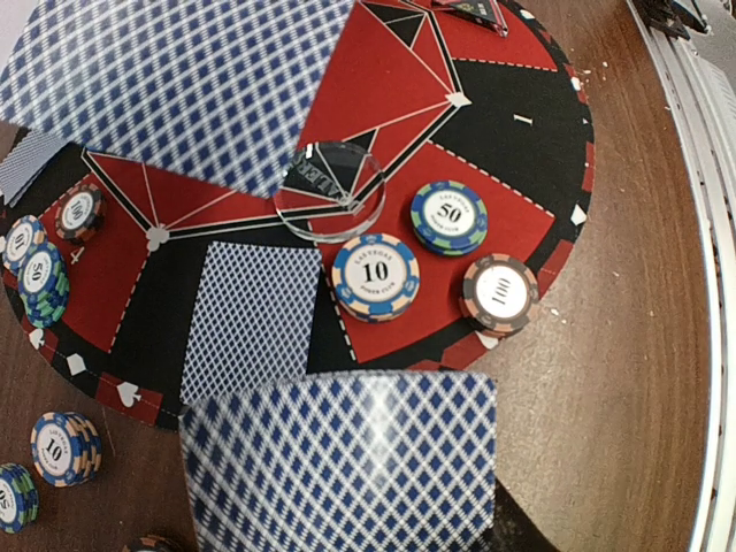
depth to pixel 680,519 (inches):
6
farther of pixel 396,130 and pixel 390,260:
pixel 396,130
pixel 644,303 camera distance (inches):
8
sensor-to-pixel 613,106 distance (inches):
10
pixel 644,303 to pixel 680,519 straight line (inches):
5
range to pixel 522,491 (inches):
6
